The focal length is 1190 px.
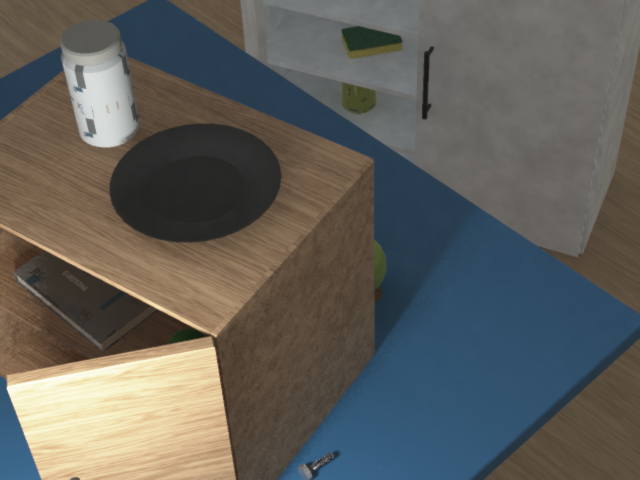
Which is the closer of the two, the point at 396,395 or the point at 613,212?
the point at 396,395

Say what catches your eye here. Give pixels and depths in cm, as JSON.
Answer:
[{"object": "bolt", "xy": [312, 467], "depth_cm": 130.2}, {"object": "plate", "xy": [195, 183], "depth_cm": 117.3}]

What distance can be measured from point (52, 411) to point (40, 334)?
416mm

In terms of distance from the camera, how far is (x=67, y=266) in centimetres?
129.7

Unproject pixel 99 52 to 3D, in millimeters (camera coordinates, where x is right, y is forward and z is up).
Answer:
(-210, 1133, 179)

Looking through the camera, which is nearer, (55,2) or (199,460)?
(199,460)

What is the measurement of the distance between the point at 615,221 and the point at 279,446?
58.99 inches

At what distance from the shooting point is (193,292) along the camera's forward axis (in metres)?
1.081

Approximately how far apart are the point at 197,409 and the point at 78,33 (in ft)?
1.250

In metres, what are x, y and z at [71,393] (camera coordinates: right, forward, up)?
(-0.217, 1.039, -0.134)

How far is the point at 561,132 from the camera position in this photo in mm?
2294

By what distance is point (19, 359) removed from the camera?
1.426 metres

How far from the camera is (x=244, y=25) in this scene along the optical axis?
2.392 meters

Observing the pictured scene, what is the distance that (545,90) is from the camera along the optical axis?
2240 mm

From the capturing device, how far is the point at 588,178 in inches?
92.39

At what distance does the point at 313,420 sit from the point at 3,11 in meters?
2.202

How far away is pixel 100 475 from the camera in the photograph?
3.726 ft

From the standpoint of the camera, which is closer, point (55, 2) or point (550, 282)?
point (550, 282)
